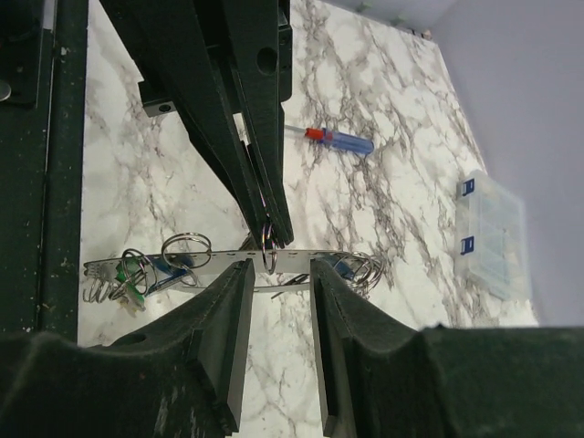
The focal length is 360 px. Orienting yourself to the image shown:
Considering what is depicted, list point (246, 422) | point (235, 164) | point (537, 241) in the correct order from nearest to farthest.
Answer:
point (235, 164), point (246, 422), point (537, 241)

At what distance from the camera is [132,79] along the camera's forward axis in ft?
1.42

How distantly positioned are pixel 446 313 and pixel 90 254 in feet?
1.57

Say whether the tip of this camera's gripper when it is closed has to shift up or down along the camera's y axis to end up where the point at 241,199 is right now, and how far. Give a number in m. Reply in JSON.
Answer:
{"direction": "up", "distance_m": 0.029}

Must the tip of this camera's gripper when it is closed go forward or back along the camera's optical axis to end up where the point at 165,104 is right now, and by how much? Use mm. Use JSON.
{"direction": "forward", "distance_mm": 33}

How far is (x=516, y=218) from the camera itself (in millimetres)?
640

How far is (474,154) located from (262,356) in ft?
1.97

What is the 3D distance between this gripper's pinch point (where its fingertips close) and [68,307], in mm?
273

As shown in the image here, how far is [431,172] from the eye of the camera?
0.64m

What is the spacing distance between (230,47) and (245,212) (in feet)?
0.22

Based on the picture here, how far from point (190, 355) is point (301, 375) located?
359mm

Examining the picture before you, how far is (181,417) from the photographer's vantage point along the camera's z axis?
6.6 cm

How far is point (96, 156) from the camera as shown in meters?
0.38

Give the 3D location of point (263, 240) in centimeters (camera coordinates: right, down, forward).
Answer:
(-1.4, 0.9, 16.2)

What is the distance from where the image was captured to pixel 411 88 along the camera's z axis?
0.71 m

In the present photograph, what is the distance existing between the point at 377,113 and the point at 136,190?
427 millimetres

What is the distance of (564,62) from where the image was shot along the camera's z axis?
2.009 ft

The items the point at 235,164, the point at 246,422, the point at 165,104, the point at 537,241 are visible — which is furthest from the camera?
the point at 537,241

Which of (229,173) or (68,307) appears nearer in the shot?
(229,173)

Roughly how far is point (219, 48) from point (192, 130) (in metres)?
0.06

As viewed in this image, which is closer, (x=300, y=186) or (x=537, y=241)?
(x=300, y=186)

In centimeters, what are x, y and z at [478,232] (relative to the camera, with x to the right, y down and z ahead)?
(29.4, 1.7, 57.0)

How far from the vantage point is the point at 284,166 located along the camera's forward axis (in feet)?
1.61

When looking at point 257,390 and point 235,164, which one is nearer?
point 235,164

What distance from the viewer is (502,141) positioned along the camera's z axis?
0.71 metres

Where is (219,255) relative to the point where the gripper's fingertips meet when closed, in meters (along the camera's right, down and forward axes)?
(-0.029, -0.004, 0.018)

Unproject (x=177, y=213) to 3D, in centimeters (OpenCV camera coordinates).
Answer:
(-13.1, -1.0, 39.8)
